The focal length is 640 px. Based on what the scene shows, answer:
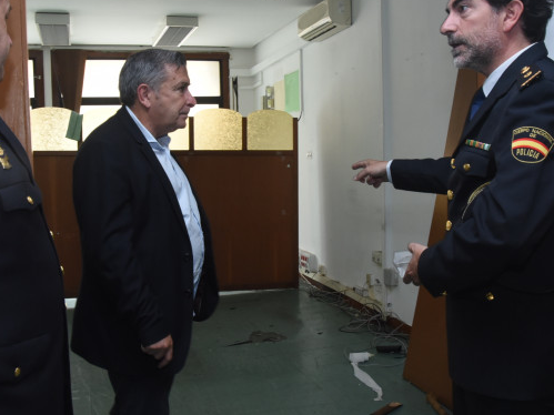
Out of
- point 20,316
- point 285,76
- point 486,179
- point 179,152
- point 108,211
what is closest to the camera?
point 20,316

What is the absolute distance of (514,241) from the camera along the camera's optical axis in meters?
1.26

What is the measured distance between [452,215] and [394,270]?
327cm

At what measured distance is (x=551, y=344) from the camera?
1394 mm

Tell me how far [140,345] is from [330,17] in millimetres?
4234

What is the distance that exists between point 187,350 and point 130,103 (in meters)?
0.79

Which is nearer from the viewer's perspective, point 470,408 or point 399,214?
point 470,408

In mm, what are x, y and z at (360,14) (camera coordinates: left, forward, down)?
(-681, 5247, -1574)

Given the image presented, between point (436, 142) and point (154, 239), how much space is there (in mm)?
2688

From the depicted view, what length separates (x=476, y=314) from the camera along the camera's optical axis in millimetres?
1456

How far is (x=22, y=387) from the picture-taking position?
43.7 inches

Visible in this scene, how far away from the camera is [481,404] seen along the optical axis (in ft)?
4.74

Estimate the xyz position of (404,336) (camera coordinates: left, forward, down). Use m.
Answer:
(-0.90, 4.50, 0.91)

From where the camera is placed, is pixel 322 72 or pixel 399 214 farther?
pixel 322 72

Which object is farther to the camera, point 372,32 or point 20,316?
point 372,32

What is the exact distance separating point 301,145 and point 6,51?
5693mm

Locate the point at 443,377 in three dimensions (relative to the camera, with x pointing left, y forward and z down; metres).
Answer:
(-0.83, 3.19, 0.85)

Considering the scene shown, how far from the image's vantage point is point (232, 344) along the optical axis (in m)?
4.37

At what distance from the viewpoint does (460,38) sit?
4.98 feet

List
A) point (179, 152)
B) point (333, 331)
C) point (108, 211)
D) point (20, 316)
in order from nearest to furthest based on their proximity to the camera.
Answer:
point (20, 316) → point (108, 211) → point (333, 331) → point (179, 152)

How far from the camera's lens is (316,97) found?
20.7ft

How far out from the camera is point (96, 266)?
1.79 meters

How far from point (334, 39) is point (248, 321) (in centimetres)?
262
